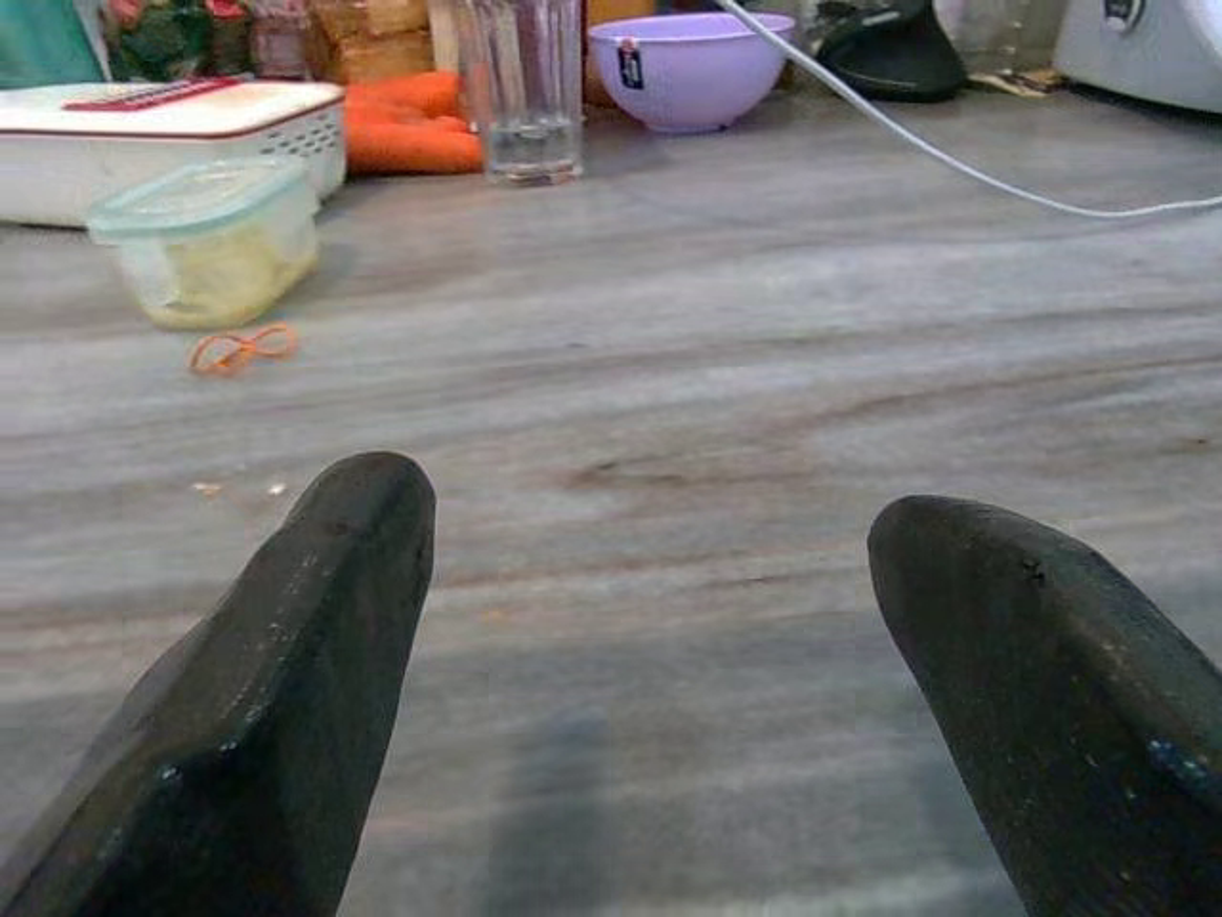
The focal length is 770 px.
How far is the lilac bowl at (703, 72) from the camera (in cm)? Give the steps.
Actual size ≈ 11.9 cm
Edge pixels: (603, 78), (782, 68)
Apparent size = √((782 - 603)² + (78 - 68)²) = 179 px
Distance from the camera = focal length × actual size / apparent size = 770 × 11.9 / 179 = 51.2 cm
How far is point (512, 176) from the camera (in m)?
0.45
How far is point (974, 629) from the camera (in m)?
0.08
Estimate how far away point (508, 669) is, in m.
0.15
